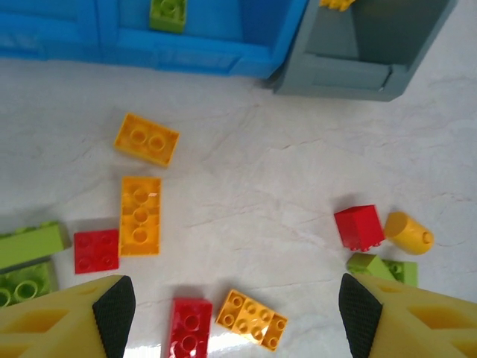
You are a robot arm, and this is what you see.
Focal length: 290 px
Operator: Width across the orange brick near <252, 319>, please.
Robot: about 3.1 centimetres
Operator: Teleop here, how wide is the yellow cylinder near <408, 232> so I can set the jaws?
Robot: about 3.4 centimetres
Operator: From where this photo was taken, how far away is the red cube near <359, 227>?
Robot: about 29.6 centimetres
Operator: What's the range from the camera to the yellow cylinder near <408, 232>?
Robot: about 32.0 centimetres
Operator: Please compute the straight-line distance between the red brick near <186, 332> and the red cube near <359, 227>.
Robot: about 19.2 centimetres
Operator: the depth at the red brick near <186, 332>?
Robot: about 23.6 centimetres
